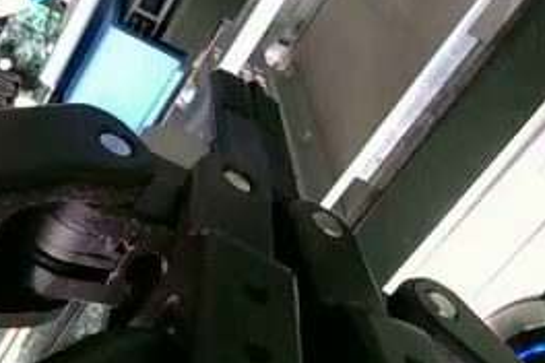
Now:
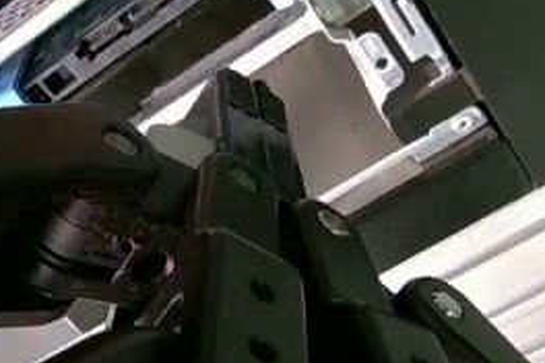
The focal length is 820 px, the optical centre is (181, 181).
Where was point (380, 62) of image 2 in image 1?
out of view
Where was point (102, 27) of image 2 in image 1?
out of view
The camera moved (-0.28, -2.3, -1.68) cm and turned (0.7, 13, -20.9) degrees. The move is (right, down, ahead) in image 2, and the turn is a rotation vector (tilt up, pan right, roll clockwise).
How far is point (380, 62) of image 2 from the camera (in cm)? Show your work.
In image 1: out of view, so can't triangulate
Estimated depth ≈ 20.3 cm
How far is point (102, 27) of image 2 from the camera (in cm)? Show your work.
In image 1: out of view, so can't triangulate
Estimated depth ≈ 20.5 cm
